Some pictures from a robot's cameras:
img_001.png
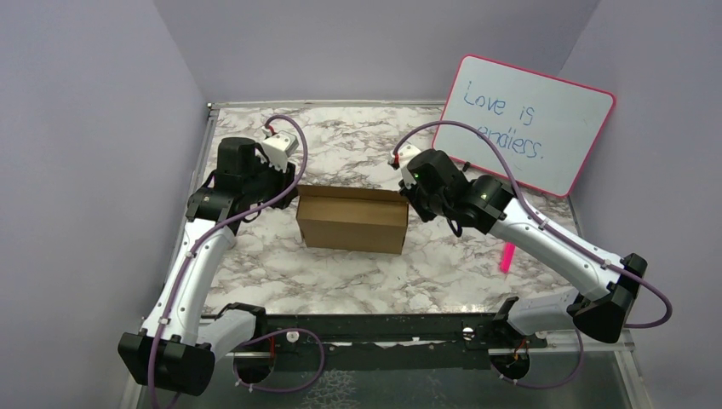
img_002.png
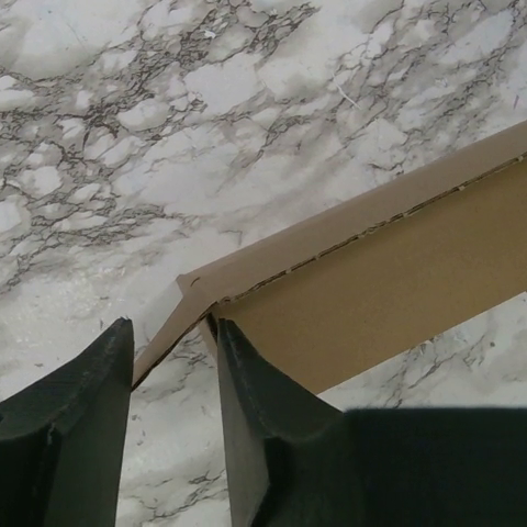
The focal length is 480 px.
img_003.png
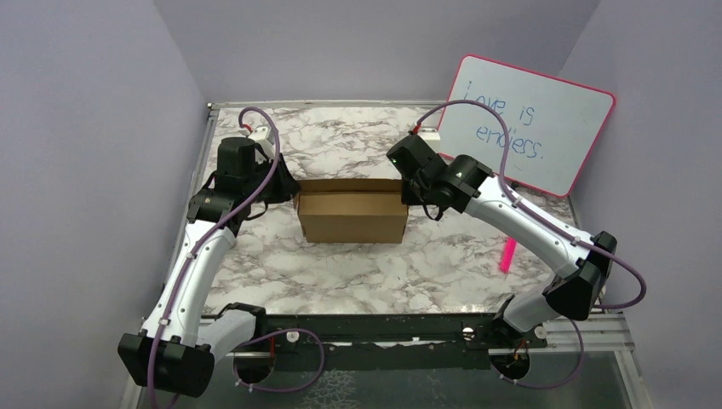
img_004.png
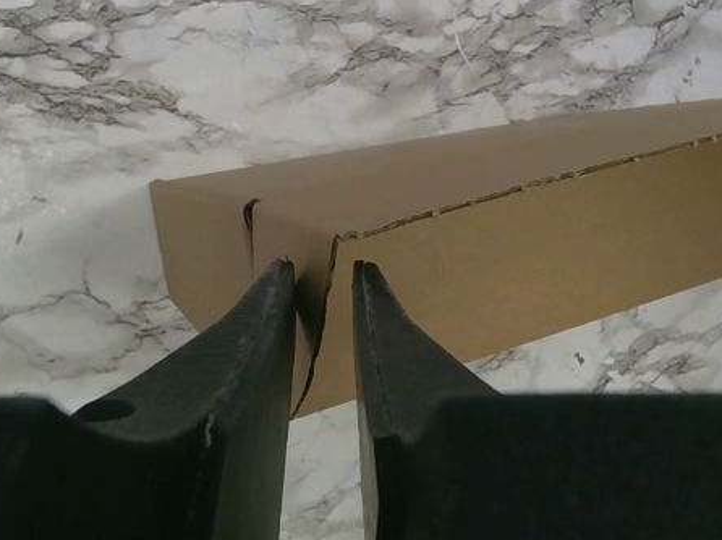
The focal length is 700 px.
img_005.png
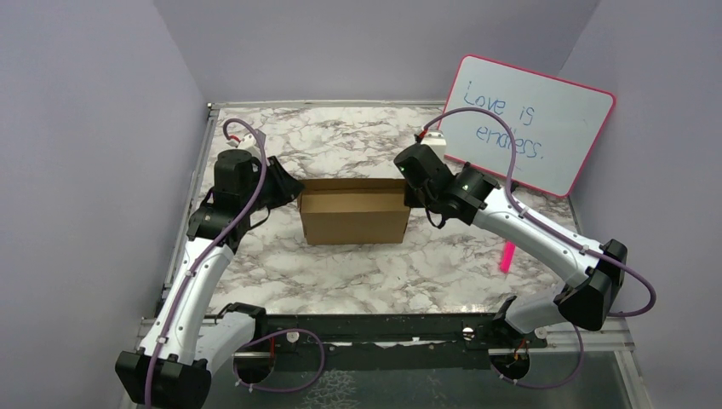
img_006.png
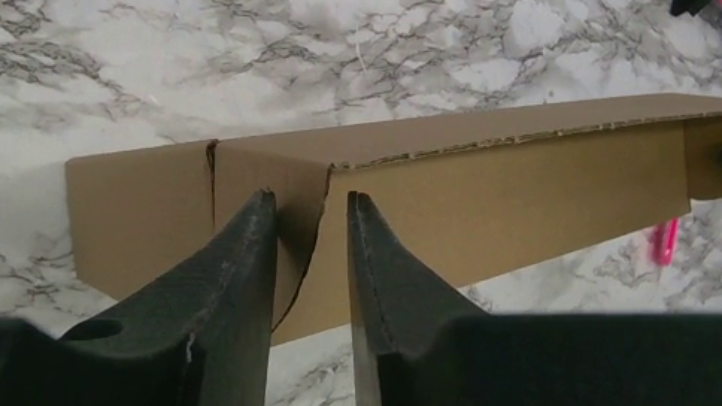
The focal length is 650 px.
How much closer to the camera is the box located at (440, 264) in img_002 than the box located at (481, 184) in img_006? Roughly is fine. 4 centimetres
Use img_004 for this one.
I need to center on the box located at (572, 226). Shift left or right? right
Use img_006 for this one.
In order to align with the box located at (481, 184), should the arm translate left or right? right
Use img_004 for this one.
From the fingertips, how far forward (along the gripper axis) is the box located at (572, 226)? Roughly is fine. 5 centimetres
